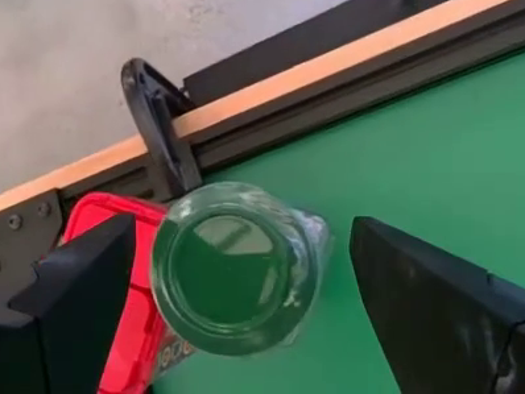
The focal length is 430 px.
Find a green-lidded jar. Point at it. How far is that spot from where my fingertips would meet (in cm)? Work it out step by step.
Where the fingertips would meet: at (242, 235), depth ≈ 11.0 cm
Green-lidded jar: at (242, 248), depth ≈ 10.8 cm
Ahead = object depth - fingertip depth = 10.8 - 11.0 = -0.2 cm
Right of the fingertips ≈ 0.0 cm
Down from the fingertips ≈ 0.3 cm
Total distance = √(ahead² + right² + down²) = √((-0.2)² + 0.0² + 0.3²) = 0.4 cm
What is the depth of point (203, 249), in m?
0.111
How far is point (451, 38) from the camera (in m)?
0.189
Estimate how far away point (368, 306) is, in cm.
9.5
